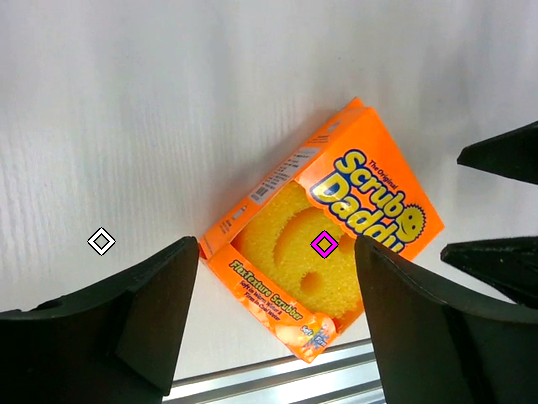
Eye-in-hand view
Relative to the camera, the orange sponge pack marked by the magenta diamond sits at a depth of 20.2 cm.
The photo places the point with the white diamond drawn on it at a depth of 19.8 cm.
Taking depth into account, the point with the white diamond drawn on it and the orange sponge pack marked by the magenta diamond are 13.6 cm apart.
